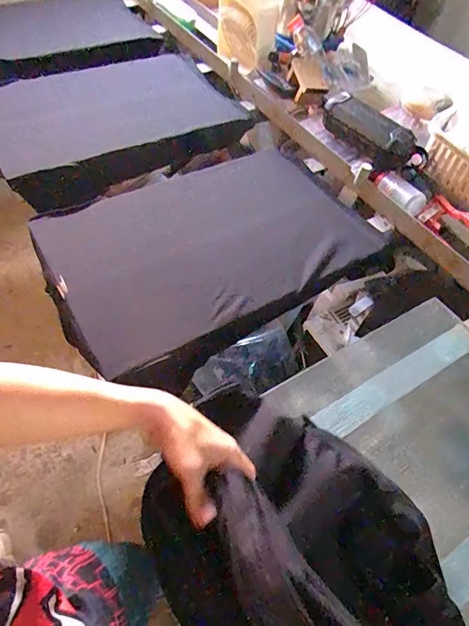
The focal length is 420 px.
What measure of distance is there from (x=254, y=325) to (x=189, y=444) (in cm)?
41.0

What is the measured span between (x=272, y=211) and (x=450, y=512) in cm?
80.2

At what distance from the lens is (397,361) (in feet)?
2.329

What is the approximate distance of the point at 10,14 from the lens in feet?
4.916

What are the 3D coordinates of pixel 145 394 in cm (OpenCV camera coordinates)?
(-9.5, 8.6, 44.3)

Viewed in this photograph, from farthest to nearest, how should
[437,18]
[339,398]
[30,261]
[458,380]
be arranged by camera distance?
[437,18] → [30,261] → [458,380] → [339,398]

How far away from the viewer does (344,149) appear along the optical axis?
102.6 centimetres

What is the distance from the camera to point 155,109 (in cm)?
121.3

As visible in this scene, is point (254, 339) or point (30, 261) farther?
point (30, 261)

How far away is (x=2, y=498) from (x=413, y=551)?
50.12 inches

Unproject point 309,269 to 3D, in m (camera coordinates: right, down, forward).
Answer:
(0.145, -0.084, 0.808)

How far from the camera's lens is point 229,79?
4.130ft

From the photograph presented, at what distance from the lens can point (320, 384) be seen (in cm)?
67.0

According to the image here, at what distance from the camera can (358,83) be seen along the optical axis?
122.4 centimetres

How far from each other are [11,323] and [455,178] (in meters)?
1.648

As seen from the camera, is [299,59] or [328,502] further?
[299,59]

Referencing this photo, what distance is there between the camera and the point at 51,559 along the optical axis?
544 millimetres

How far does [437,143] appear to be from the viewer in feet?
3.026

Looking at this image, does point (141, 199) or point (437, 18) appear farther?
point (437, 18)

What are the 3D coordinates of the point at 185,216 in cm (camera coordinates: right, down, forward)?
(-10.0, -19.7, 85.5)

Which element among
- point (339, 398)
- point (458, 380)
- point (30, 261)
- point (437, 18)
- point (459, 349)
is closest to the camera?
point (339, 398)

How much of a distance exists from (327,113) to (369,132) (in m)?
0.132

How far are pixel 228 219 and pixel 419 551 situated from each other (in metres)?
0.642
